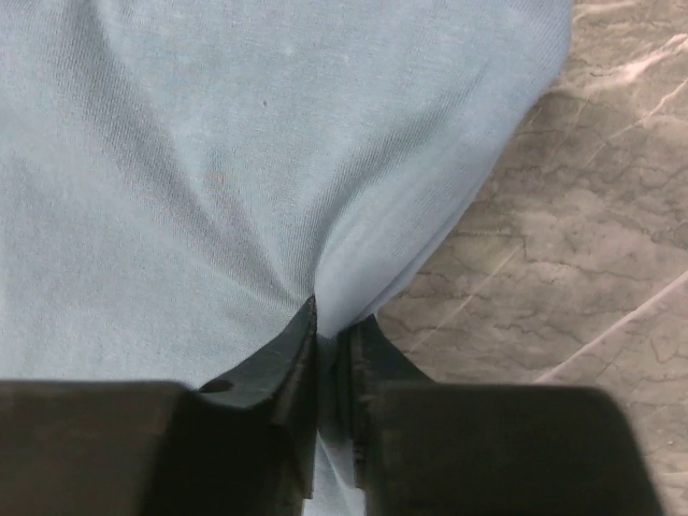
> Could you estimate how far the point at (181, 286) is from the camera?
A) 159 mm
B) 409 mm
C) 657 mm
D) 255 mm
A
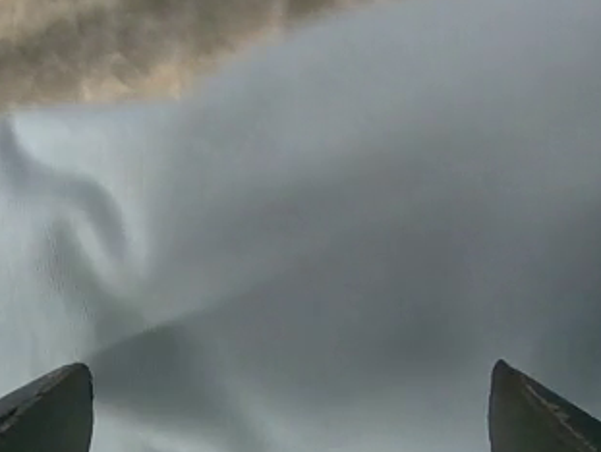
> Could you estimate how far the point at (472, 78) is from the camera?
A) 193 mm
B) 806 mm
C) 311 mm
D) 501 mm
A
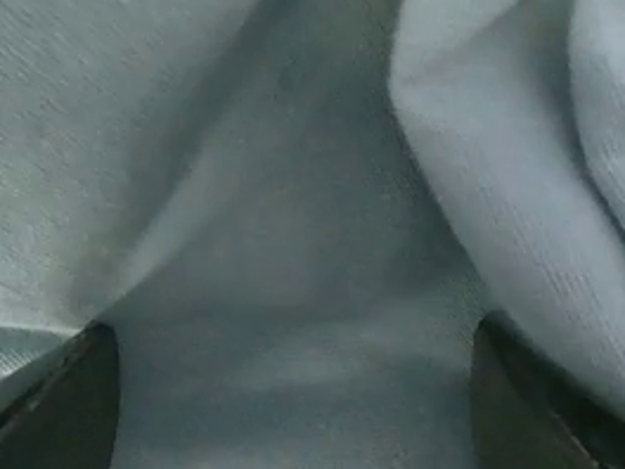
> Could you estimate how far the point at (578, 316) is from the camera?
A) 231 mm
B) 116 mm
B
